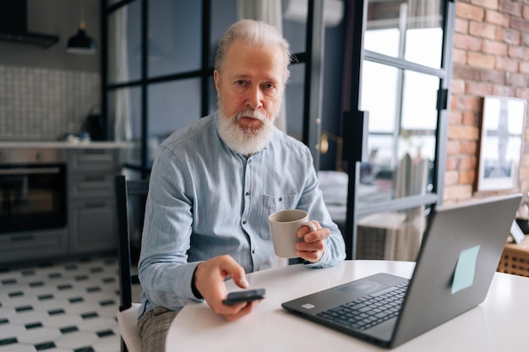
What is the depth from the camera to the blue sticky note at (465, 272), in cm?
88.0
